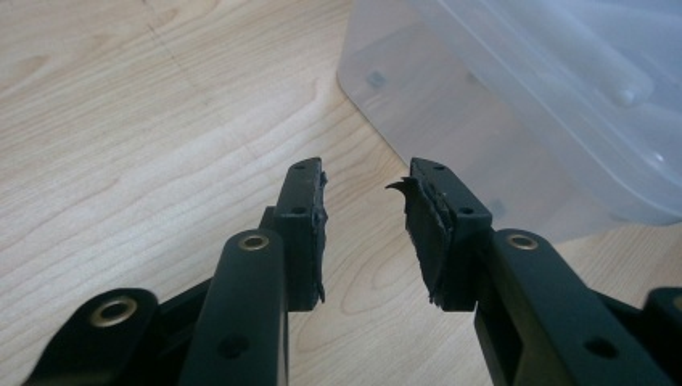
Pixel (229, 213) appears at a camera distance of 0.19 metres.
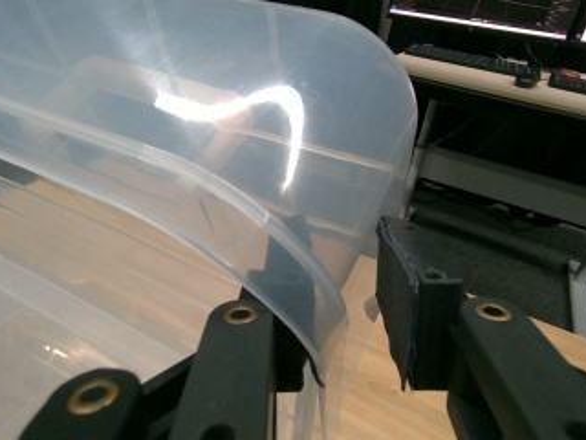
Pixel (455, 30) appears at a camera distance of 1.45 metres.
